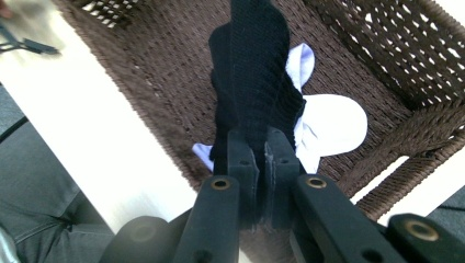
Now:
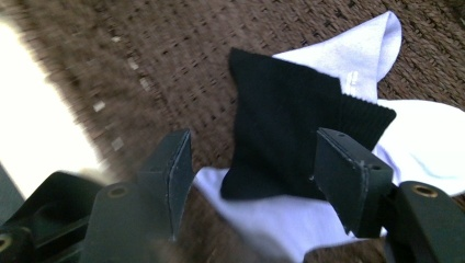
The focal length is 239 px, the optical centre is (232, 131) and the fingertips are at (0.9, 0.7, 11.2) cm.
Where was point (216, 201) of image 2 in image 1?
[206, 160]
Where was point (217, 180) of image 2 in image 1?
[207, 150]
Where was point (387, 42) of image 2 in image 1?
[305, 60]
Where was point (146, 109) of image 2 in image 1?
[161, 108]
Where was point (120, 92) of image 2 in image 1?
[147, 97]
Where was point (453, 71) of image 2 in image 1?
[346, 76]
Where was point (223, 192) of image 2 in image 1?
[210, 157]
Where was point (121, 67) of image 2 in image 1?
[144, 84]
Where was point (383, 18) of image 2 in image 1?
[299, 47]
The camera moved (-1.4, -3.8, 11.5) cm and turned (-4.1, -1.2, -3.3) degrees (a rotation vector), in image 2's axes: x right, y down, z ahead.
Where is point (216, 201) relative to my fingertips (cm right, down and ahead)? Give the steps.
In image 1: (206, 160)
Lens distortion: small
With the camera's turn undone = (206, 160) rotated by (4.1, 1.2, 3.3) degrees = (210, 141)
Parallax in y = 141 − 201 = -60 px
Pixels from centre = 141 − 131 = 10 px
Depth = (focal length × move down − pixels from centre × move ahead) / parallax = (239 × (-3.8) − 10 × 11.5) / (-60) = (-908.2 − 115) / (-60) = -1023.2 / (-60) = 17.1 cm
Right of the camera = (x − centre x) × depth / focal length = (216 − 232) × 17.1 / 239 = -1.1 cm
Down from the camera = (y − centre y) × depth / focal length = (201 − 131) × 17.1 / 239 = 5.0 cm
Offset = (right, down, depth) − fingertips = (-1.1, 5.0, 17.1) − (0.9, 0.7, 11.2) = (-2.0, 4.3, 5.9) cm
Between the fingers? no
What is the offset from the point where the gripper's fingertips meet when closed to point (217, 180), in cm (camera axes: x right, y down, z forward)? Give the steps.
In image 1: (207, 150)
Lens distortion: small
With the camera's turn undone = (207, 150) rotated by (4.1, 1.2, 3.3) degrees = (212, 132)
Parallax in y = 132 − 180 = -48 px
Pixels from centre = 132 − 131 = 1 px
Depth = (focal length × move down − pixels from centre × move ahead) / parallax = (239 × (-3.8) − 1 × 11.5) / (-48) = (-908.2 − 11.5) / (-48) = -919.7 / (-48) = 19.2 cm
Right of the camera = (x − centre x) × depth / focal length = (217 − 232) × 19.2 / 239 = -1.2 cm
Down from the camera = (y − centre y) × depth / focal length = (180 − 131) × 19.2 / 239 = 3.9 cm
Offset = (right, down, depth) − fingertips = (-1.2, 3.9, 19.2) − (0.9, 0.7, 11.2) = (-2.1, 3.2, 8.0) cm
Between the fingers? no
